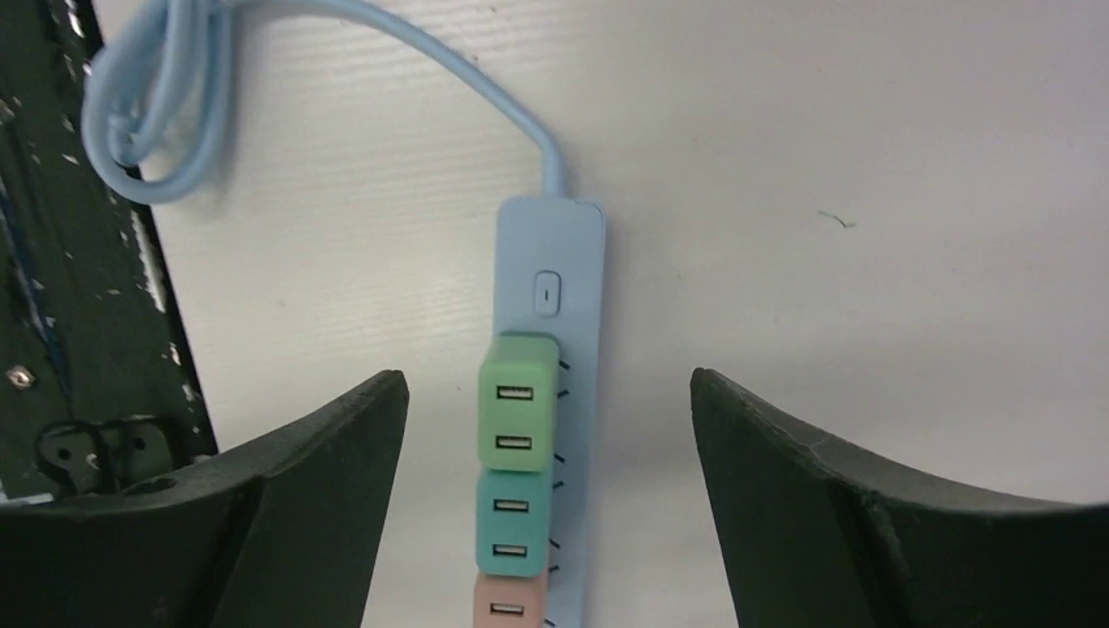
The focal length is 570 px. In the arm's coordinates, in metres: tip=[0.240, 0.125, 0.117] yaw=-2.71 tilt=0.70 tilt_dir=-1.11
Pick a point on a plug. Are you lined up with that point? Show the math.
Plug: pixel (518, 378)
Going straight down, the gripper lands at: (553, 318)
Offset right in the picture ≈ -0.011 m
Offset up in the picture ≈ -0.012 m
Picture right, in the arm's axes = (cos(yaw), sin(yaw)) = (cos(-2.71), sin(-2.71)) = (-0.908, -0.418)
Picture up, in the arm's axes = (-sin(yaw), cos(yaw)) = (0.418, -0.908)
Move = offset right × picture right + offset up × picture up = -0.011 × (-0.908, -0.418) + (-0.012) × (0.418, -0.908) = (0.005, 0.015) m
Target = tip + move = (0.240, 0.125) + (0.005, 0.015) = (0.245, 0.140) m
Distance to move = √(0.005² + 0.015²) = 0.016 m
Lined up (within 0.02 m)? 0.016 < 0.02, so yes
